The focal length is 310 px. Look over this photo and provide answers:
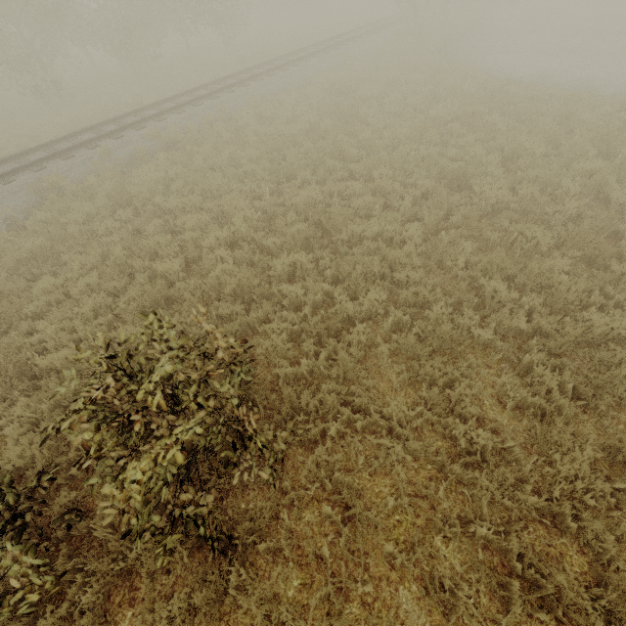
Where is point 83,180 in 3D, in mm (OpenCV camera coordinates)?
(-7637, -4413, 10422)

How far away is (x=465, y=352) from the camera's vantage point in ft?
17.0

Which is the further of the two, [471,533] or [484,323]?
[484,323]

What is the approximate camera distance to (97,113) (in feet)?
53.2

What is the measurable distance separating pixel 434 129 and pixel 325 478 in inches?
458

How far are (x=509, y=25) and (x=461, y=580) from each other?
3269 cm

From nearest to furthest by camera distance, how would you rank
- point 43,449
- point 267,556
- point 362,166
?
1. point 267,556
2. point 43,449
3. point 362,166

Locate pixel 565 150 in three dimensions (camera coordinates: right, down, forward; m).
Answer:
(7.14, -4.60, 8.84)

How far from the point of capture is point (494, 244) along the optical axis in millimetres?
6793

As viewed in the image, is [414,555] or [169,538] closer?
[169,538]

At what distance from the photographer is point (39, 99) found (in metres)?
18.4

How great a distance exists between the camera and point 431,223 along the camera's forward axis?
22.7 ft

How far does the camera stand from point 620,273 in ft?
17.6

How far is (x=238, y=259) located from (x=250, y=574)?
18.1 feet

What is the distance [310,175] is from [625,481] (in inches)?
353

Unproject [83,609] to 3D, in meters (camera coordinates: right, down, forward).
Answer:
(-2.36, 3.06, 3.22)

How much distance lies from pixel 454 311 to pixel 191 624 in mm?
5574

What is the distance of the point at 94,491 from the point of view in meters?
3.08

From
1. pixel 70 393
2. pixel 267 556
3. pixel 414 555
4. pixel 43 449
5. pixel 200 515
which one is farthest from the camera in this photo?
pixel 70 393

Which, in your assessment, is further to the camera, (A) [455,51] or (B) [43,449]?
(A) [455,51]

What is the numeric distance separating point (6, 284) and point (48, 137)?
37.9 feet

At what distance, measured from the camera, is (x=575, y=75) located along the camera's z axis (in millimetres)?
13984

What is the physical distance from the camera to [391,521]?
12.3 feet
